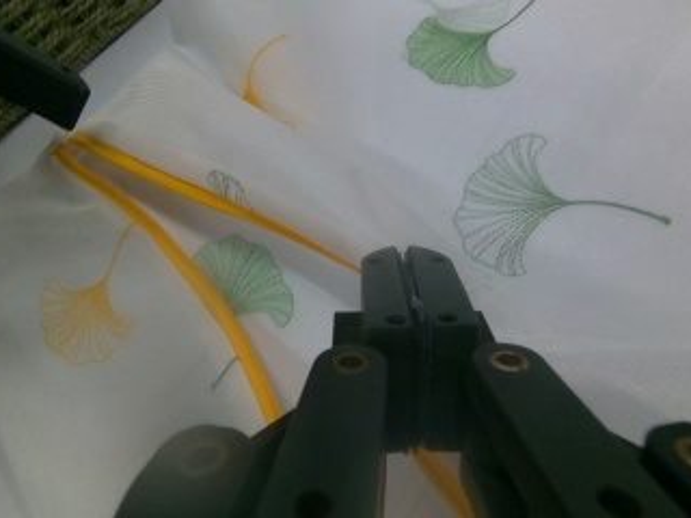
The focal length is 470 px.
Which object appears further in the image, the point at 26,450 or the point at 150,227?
the point at 150,227

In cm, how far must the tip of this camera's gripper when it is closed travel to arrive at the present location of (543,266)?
5.6

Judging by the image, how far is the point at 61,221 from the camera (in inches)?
8.44

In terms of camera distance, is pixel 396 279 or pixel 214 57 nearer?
pixel 396 279

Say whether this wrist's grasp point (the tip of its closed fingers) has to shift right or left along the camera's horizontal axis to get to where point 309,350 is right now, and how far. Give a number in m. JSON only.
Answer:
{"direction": "left", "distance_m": 0.024}

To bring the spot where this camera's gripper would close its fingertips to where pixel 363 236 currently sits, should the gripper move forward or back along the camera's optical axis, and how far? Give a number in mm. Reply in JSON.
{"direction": "forward", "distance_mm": 45}

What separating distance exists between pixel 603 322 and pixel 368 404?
96mm

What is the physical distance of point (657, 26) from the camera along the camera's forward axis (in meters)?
0.17

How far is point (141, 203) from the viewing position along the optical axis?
7.94 inches

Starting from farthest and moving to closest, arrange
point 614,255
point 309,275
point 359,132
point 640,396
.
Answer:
point 359,132, point 309,275, point 614,255, point 640,396

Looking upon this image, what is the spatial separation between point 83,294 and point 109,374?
40mm

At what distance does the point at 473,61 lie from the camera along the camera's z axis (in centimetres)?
18.8

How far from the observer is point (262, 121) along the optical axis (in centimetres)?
19.3

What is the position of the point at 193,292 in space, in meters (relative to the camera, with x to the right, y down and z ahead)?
(-0.056, 0.012, 0.174)

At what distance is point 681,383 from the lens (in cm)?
11.5

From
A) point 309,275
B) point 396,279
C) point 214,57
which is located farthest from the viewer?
point 214,57

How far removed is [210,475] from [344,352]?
0.090ft

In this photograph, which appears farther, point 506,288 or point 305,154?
point 305,154

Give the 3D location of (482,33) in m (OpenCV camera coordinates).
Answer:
(0.057, -0.095, 0.194)

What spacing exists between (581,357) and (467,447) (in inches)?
2.65

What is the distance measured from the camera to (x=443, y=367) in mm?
78

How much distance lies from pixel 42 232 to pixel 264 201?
0.376 ft

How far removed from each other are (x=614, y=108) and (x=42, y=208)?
0.804 feet

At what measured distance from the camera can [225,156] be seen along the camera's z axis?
0.624ft

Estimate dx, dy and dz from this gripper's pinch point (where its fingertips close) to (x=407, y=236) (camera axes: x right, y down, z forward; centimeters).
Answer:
(0.8, -1.4, 4.5)

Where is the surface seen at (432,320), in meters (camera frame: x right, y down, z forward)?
(0.015, 0.010, 0.079)

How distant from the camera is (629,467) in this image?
0.05m
